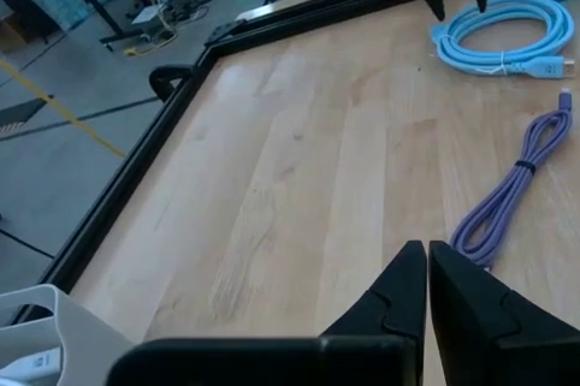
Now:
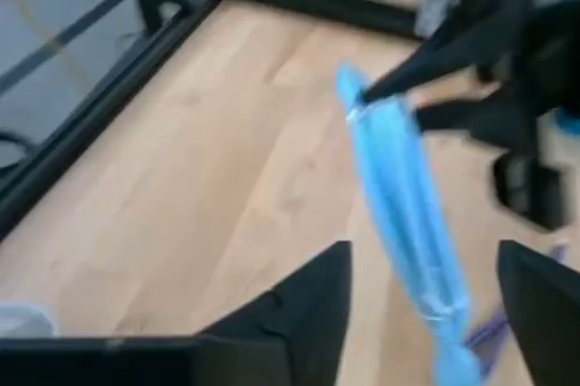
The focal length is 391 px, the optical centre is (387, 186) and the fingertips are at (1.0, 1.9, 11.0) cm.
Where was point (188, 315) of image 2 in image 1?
[207, 288]
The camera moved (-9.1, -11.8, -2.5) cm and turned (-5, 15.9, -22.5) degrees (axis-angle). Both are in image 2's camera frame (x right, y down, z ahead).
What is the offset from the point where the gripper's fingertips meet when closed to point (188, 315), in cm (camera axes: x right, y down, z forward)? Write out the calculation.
In image 1: (207, 288)
Lens distortion: small
Without the rotation = (207, 288) rotated by (5, -15.9, 22.5) degrees = (32, 155)
Parallax in y = 155 - 315 = -160 px
Pixels from centre = 155 - 186 = -31 px
Depth = (focal length · move down - pixels from centre · move ahead) / parallax = (391 · (-11.8) - (-31) · (-2.5)) / (-160) = (-4613.8 - 77.5) / (-160) = -4691.3 / (-160) = 29.3 cm
Right of the camera ≈ -15.0 cm
Down from the camera ≈ 9.8 cm
From the fingertips = (right, down, depth) - fingertips = (-15.0, 9.8, 29.3) - (1.0, 1.9, 11.0) = (-16.0, 7.9, 18.3) cm
If I closed now, would that point be between the fingertips? no
